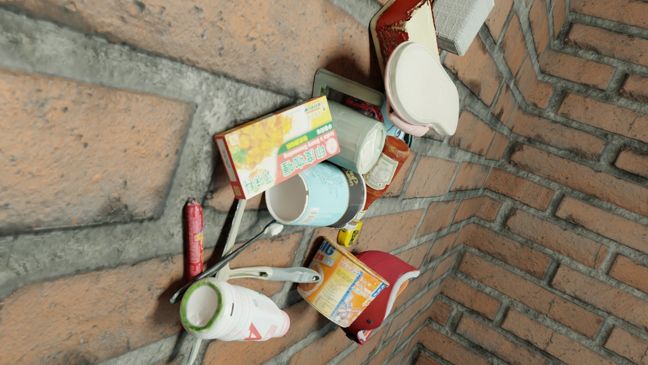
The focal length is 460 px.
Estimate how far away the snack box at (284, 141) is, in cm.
55.8
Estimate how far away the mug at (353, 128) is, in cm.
64.3
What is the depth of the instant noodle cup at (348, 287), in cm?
86.5
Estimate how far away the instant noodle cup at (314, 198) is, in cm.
66.4
